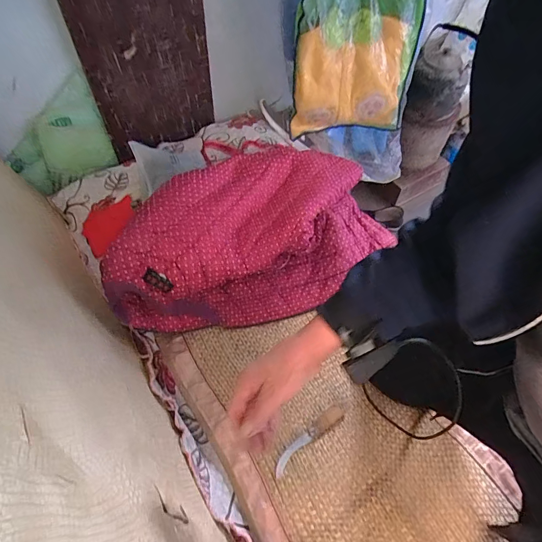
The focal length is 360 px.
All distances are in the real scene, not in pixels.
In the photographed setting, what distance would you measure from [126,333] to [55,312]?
0.683ft

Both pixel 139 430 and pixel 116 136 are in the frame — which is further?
pixel 116 136

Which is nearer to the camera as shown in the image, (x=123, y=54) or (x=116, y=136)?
(x=123, y=54)

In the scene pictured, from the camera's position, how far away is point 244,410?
0.41 meters

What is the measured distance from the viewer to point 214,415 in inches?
24.92

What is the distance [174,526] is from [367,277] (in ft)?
1.23

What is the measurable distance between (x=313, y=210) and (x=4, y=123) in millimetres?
698

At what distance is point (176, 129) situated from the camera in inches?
40.85

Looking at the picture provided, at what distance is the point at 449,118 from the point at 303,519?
1206 mm

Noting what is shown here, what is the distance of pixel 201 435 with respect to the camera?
0.64 metres

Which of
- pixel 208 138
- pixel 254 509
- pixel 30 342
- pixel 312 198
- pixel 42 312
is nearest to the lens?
pixel 30 342

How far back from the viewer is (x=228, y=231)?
699 mm

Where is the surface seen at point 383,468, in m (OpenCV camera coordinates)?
(0.191, 0.336, 0.608)

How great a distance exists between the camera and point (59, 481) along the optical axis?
321mm

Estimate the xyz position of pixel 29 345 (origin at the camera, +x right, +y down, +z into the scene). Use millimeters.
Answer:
(-284, 88, 422)

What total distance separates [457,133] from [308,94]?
31.97 inches

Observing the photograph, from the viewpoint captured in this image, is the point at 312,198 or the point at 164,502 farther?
the point at 312,198

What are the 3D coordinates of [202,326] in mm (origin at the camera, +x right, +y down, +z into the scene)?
(-137, 112, 717)

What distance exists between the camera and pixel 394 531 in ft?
1.81

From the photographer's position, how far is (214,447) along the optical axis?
2.011 ft

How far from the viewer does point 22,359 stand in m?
0.39

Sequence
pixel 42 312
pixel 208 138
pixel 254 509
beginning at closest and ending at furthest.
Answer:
pixel 42 312 → pixel 254 509 → pixel 208 138

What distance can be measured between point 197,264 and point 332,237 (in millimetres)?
298
